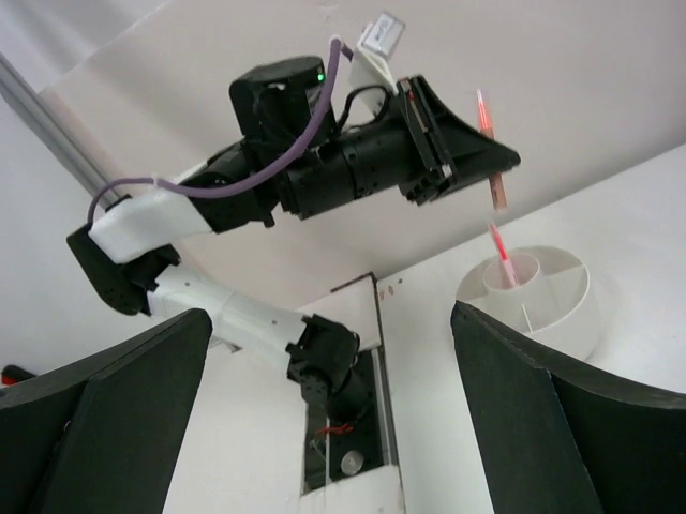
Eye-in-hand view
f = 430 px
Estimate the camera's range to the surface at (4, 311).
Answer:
34.0 in.
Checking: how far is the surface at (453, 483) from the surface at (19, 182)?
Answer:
31.9 in.
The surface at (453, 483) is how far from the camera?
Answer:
17.0 in.
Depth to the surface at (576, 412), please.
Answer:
2.7 in.
